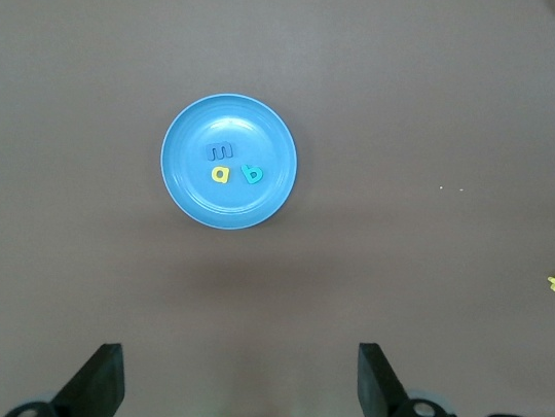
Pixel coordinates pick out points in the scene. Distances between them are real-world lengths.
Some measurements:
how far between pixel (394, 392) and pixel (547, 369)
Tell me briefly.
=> The straight-line distance between pixel (394, 392) and pixel (547, 369) is 75.2 cm.
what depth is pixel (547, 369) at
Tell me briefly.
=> Pixel (547, 369) has a depth from the camera of 69.4 cm.
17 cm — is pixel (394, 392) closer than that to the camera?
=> yes
